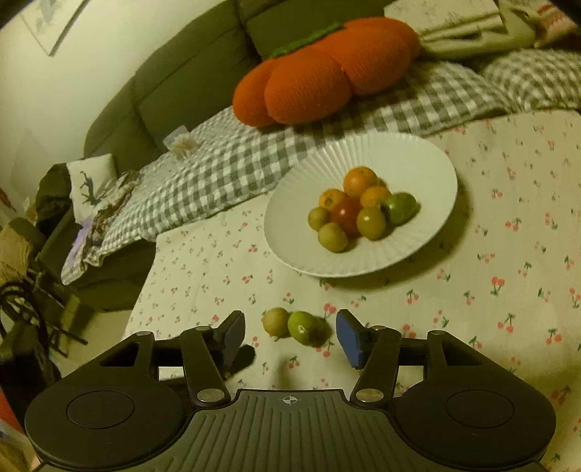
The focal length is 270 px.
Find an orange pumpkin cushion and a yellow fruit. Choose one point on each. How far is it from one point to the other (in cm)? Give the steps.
Orange pumpkin cushion: pixel (327, 73), depth ≈ 30.3 cm
Yellow fruit: pixel (275, 320), depth ≈ 23.9 cm
Difference across the image ≈ 30.6 cm
Depth difference = 30.3 − 23.9 = 6.4 cm
Total distance = √(difference across the image² + depth difference²) = √(30.6² + 6.4²) = 31.3 cm
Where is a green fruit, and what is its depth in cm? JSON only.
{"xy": [304, 327], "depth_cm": 22.0}
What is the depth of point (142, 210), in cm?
56.5
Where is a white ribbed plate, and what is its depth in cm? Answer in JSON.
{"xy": [429, 156], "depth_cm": 25.0}
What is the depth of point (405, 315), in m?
0.20
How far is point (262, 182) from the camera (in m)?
0.41
